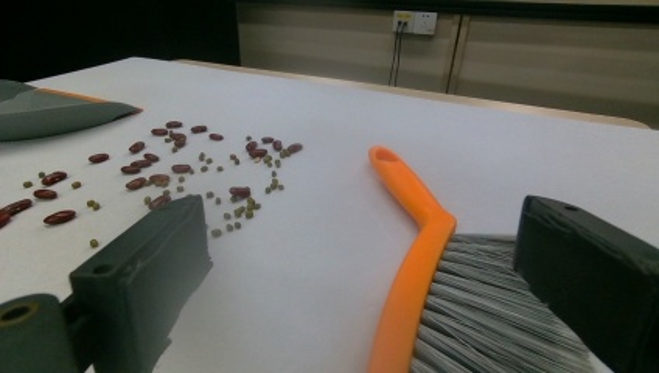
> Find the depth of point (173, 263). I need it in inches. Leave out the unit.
2.9
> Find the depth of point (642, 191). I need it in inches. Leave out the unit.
9.8
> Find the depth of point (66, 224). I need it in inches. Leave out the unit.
8.4
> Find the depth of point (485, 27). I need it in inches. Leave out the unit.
50.6
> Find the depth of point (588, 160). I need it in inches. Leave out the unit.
11.4
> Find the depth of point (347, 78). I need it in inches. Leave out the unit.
61.2
